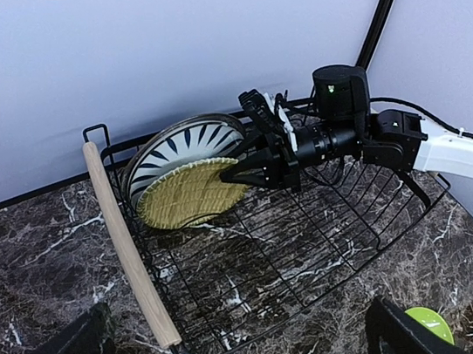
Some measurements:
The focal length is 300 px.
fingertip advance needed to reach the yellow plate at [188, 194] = 32.0 cm
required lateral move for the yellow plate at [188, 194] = Left
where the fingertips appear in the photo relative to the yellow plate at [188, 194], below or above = Below
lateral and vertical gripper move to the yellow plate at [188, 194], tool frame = Left 7.3 cm and down 13.6 cm
